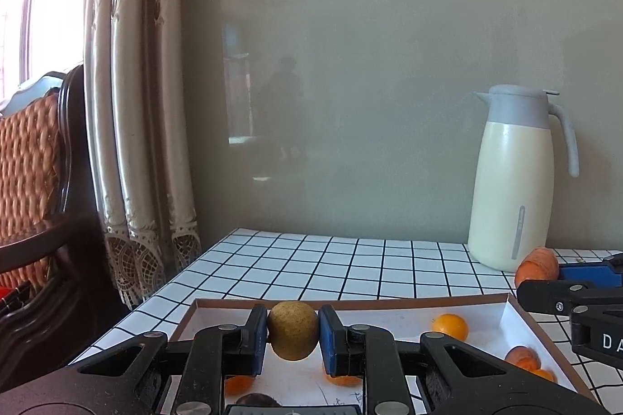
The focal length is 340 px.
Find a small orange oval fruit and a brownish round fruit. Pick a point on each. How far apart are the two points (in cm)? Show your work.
Small orange oval fruit: at (450, 324), depth ≈ 28.9 cm
Brownish round fruit: at (292, 319), depth ≈ 13.2 cm
Offset across the image ≈ 16.0 cm
Depth offset = 28.9 - 13.2 = 15.7 cm
Straight-line distance = √(offset across the image² + depth offset²) = √(16.0² + 15.7²) = 22.4 cm
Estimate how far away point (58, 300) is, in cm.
59.0
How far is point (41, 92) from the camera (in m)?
0.64
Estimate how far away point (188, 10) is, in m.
0.57
